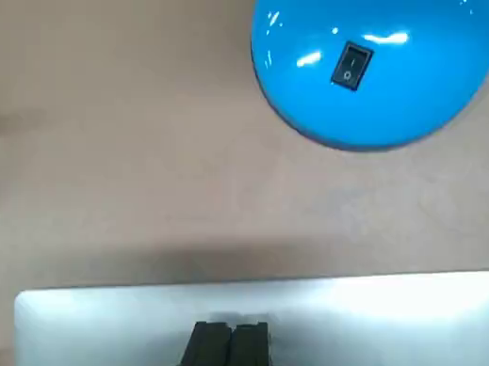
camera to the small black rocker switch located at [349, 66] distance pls 18.4 cm
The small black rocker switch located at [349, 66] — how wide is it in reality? 1.4 cm
